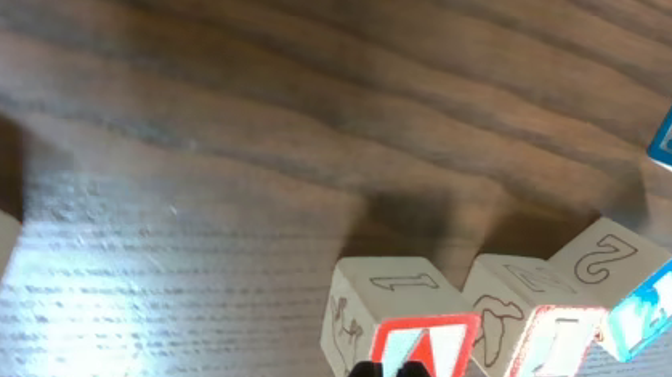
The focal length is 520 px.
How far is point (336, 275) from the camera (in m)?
0.142
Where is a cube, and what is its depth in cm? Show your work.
Pixel: (623, 268)
Endpoints: (582, 234), (662, 332)
Apparent span = √((662 − 582)² + (332 − 234)²) = 127 px
Real span ≈ 4.0 cm
Distance from the camera = focal length × real span / apparent span = 520 × 4.0 / 127 = 16.4 cm
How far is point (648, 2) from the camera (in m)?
0.153
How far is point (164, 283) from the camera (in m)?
0.126
